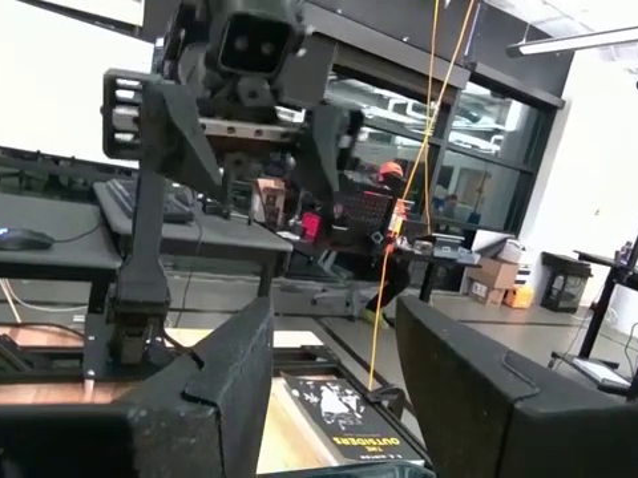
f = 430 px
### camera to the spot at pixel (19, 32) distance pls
roughly 2.40m

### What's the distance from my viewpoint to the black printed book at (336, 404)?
roughly 0.67m

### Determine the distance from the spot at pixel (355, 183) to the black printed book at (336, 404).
roughly 1.82m

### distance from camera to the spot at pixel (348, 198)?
roughly 2.39m

